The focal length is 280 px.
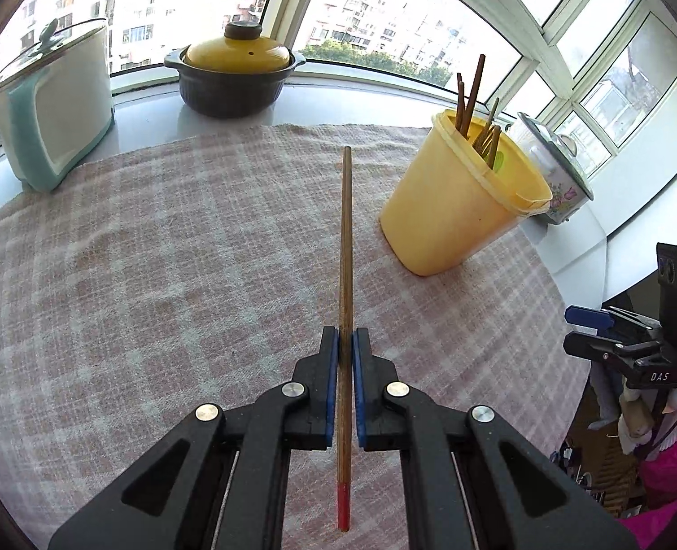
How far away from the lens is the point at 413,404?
70 millimetres

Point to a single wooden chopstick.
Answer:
(346, 233)

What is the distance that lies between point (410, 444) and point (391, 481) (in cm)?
16.6

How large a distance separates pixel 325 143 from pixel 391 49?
1.262ft

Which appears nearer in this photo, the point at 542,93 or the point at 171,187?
the point at 171,187

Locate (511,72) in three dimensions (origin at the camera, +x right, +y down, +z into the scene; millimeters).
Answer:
(641, -742, 661)

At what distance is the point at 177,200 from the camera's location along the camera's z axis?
0.706 feet

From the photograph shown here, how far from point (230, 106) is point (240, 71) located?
48mm

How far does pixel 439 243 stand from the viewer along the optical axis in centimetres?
22.7

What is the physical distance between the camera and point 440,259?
244mm

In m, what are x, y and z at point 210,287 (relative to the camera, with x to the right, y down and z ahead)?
(-0.097, 0.010, 0.195)

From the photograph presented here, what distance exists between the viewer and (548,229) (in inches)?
19.53

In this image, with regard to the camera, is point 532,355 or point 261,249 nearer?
point 261,249

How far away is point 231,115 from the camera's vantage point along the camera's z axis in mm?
275

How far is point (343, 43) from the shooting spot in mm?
404

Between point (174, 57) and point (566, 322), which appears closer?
point (174, 57)

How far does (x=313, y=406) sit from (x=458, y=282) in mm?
263

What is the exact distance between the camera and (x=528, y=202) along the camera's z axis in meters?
0.160

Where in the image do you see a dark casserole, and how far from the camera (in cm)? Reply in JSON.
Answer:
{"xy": [234, 67], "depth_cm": 21.7}
